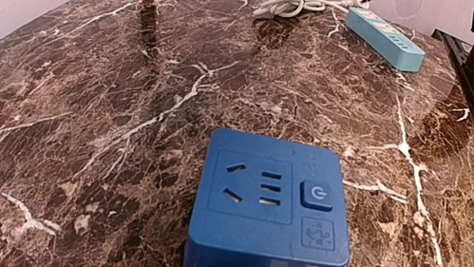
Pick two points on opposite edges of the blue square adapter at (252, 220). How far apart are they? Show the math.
Actual size ≈ 5.8 cm
Edge pixels: (193, 207), (347, 241)
Apparent size = √((347 − 193)² + (241 − 207)²) = 158 px
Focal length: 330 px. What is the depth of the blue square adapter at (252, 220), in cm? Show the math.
Depth = focal length × actual size / apparent size = 330 × 5.8 / 158 = 12.1 cm
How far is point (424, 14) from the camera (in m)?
0.555
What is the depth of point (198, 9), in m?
0.477
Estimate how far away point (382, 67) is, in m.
0.389
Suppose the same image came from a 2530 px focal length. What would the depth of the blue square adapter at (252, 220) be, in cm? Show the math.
Depth = focal length × actual size / apparent size = 2530 × 5.8 / 158 = 92.9 cm
